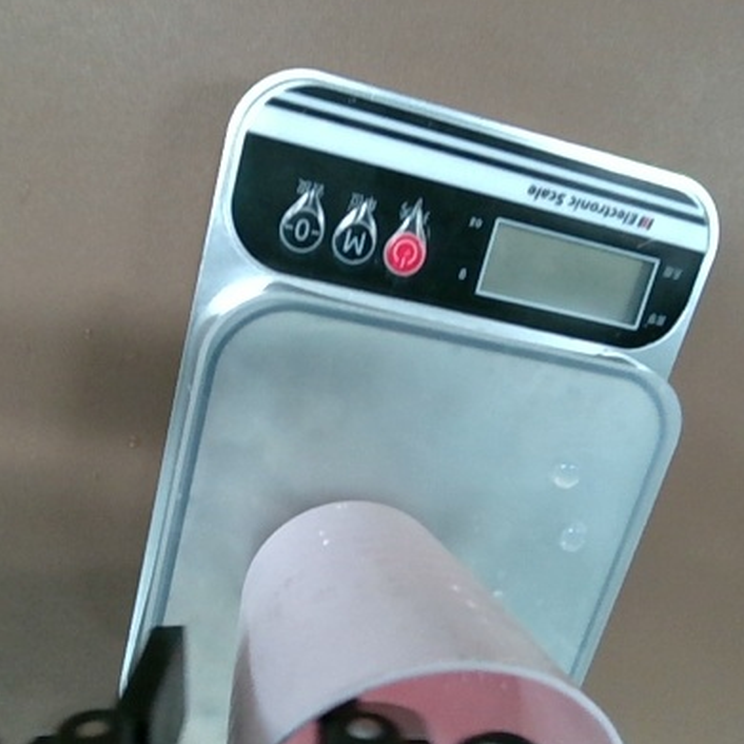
Q: Which is more near to the fingers, the scale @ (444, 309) or the pink cup?
A: the pink cup
